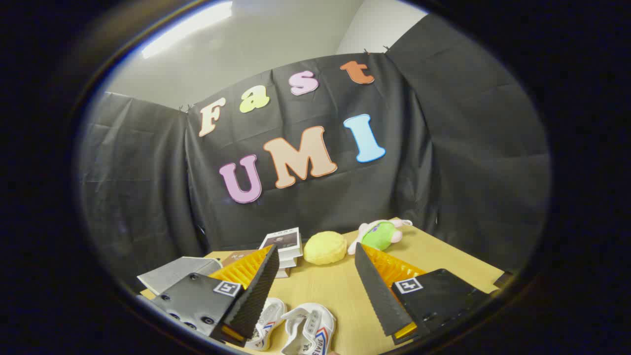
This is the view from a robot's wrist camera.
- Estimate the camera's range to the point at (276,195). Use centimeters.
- Approximately 97.2cm.
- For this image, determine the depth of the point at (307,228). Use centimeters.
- 95.9cm, roughly.
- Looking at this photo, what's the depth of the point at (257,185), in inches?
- I'd estimate 38.8in.
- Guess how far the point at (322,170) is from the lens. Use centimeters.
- Roughly 93.3cm from the viewpoint.
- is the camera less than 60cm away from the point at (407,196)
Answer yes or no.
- No
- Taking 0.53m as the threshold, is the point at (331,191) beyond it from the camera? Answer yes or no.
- Yes
